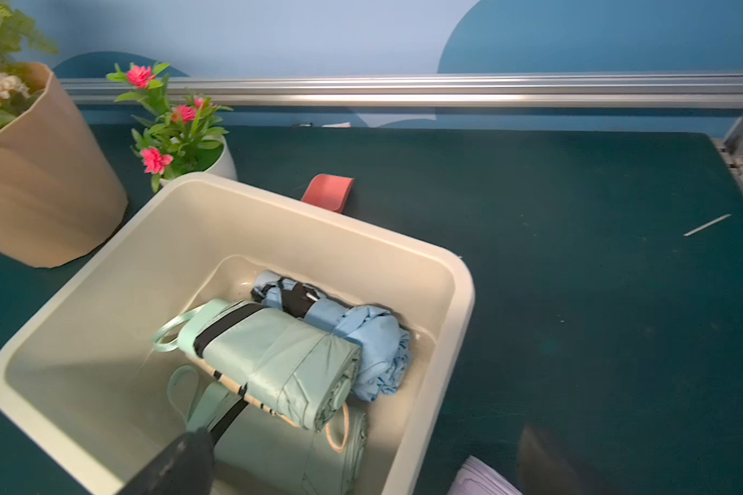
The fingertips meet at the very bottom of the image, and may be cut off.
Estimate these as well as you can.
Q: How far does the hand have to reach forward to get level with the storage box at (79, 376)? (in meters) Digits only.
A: 0.171
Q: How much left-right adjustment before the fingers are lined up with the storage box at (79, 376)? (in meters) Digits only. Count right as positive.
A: -0.246
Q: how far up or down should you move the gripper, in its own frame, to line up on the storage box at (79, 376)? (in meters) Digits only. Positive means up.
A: -0.140
